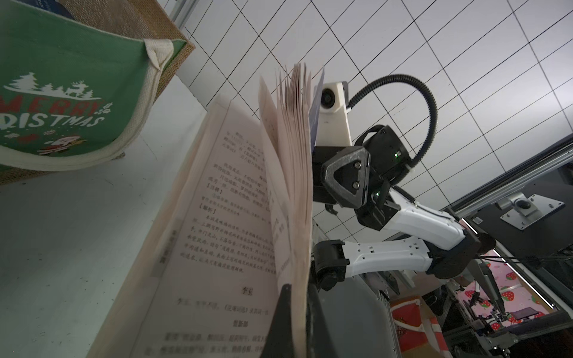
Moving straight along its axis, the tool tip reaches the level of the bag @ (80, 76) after 13.7 centimeters.
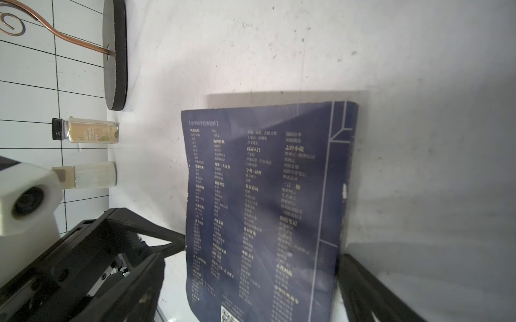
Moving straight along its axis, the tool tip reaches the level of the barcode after 1.2 centimeters.
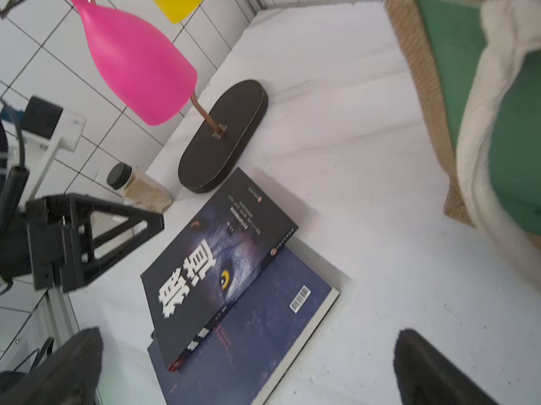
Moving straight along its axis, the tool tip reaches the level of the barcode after 16.0 centimeters.
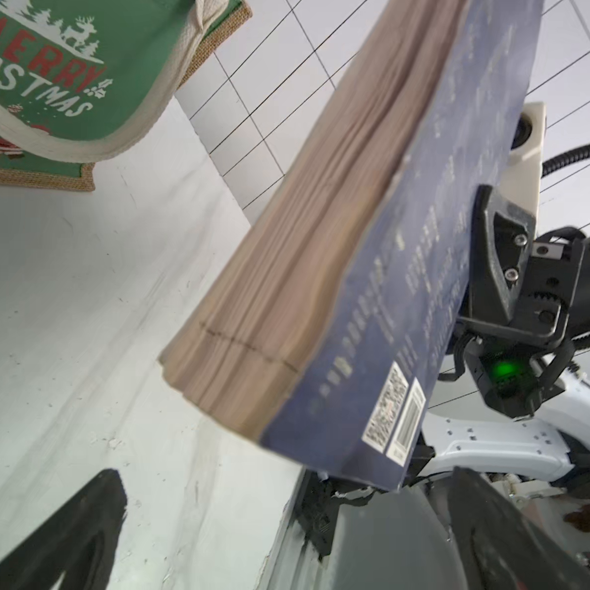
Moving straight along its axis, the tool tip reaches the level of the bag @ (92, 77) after 19.6 centimeters.
